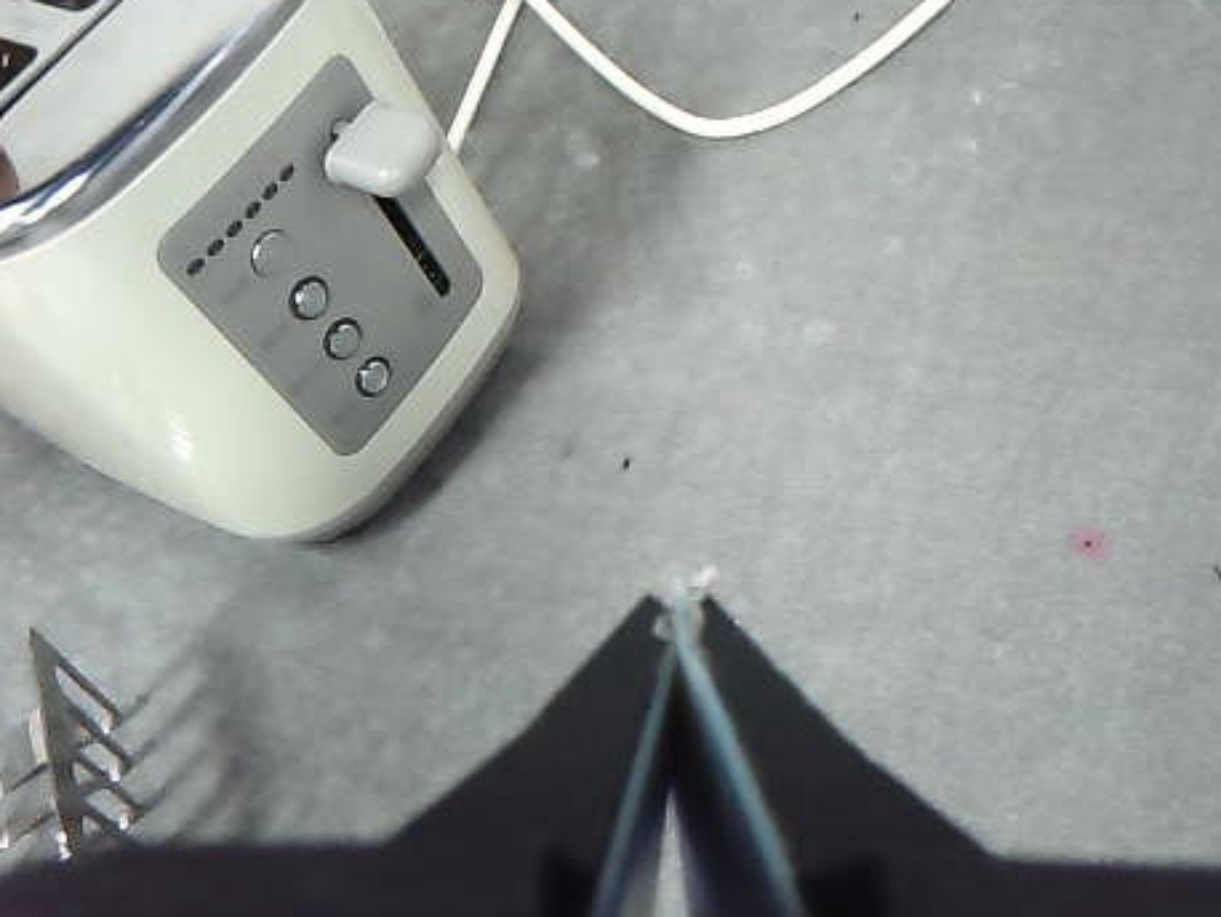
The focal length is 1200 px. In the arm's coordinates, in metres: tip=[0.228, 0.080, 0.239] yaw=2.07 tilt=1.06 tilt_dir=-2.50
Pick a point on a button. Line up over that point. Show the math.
Button: pixel (307, 302)
Going straight down, the gripper lands: below the image
Gap right in the image ≈ -0.154 m
Gap up in the image ≈ 0.186 m
Image right, in the arm's axes = (cos(yaw), sin(yaw)) = (cos(2.07), sin(2.07)) = (-0.479, 0.878)
Image up, in the arm's axes = (-sin(yaw), cos(yaw)) = (-0.878, -0.479)
Move = gap right × image right + gap up × image up = -0.154 × (-0.479, 0.878) + 0.186 × (-0.878, -0.479) = (-0.090, -0.224) m
Target = tip + move = (0.228, 0.080) + (-0.090, -0.224) = (0.138, -0.144) m
Distance to move = √((-0.090)² + (-0.224)²) = 0.241 m
Already lined up (within 0.02 m)? 0.241 ≥ 0.02, so no
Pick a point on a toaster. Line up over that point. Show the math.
Toaster: pixel (139, 169)
Going straight down, the gripper lands: below the image
Gap right in the image ≈ -0.163 m
Gap up in the image ≈ 0.177 m
Image right, in the arm's axes = (cos(yaw), sin(yaw)) = (cos(2.07), sin(2.07)) = (-0.479, 0.878)
Image up, in the arm's axes = (-sin(yaw), cos(yaw)) = (-0.878, -0.479)
Move = gap right × image right + gap up × image up = -0.163 × (-0.479, 0.878) + 0.177 × (-0.878, -0.479) = (-0.077, -0.228) m
Target = tip + move = (0.228, 0.080) + (-0.077, -0.228) = (0.151, -0.148) m
Distance to move = √((-0.077)² + (-0.228)²) = 0.241 m
Already lined up (within 0.02 m)? 0.241 ≥ 0.02, so no
